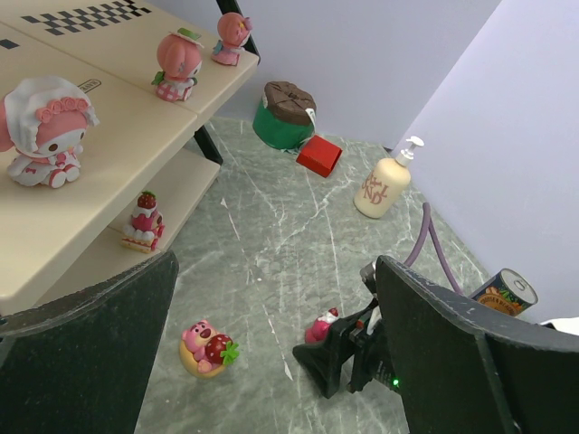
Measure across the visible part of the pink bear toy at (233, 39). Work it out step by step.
True size ~ 3.2 cm
Edges: (218, 34), (244, 43)
Apparent size = sqrt((244 - 218)**2 + (43 - 34)**2) = 28 px
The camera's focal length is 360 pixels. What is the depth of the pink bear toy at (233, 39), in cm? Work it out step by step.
Depth = focal length * true size / apparent size = 360 * 3.2 / 28 = 41.1 cm
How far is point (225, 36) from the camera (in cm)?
42.2
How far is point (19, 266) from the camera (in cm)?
17.4
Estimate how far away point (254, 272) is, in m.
0.539
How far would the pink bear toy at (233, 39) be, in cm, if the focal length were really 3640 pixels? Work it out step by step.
Depth = focal length * true size / apparent size = 3640 * 3.2 / 28 = 416.0 cm
